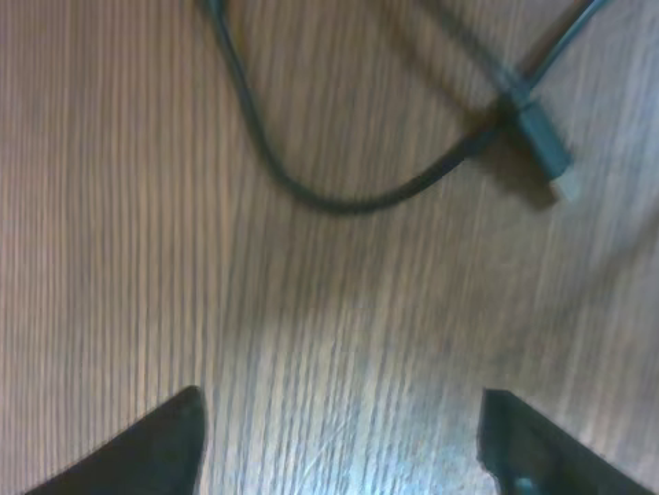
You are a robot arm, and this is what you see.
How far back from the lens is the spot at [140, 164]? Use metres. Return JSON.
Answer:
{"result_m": 0.129}
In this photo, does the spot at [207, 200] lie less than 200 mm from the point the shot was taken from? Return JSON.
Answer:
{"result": true}
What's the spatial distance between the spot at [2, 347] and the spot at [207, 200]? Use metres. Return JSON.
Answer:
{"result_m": 0.087}
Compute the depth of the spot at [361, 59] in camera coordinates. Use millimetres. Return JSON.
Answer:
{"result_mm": 110}
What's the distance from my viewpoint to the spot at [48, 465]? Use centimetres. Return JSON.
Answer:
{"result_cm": 14.4}
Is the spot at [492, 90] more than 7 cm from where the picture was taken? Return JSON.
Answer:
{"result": true}
